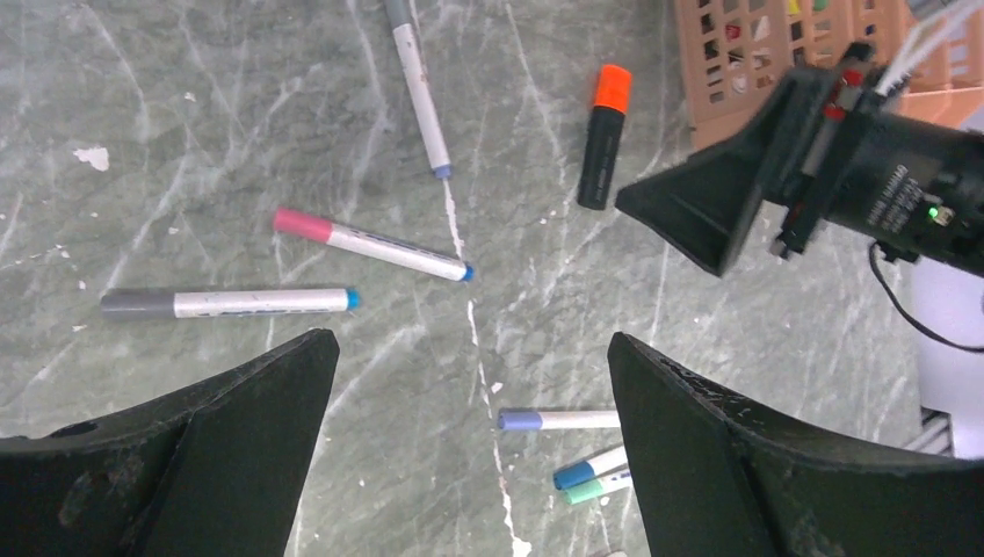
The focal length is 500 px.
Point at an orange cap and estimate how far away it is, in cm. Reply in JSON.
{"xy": [613, 89], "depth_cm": 36.7}
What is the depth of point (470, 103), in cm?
33.1
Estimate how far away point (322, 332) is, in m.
0.139
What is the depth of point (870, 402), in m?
0.584
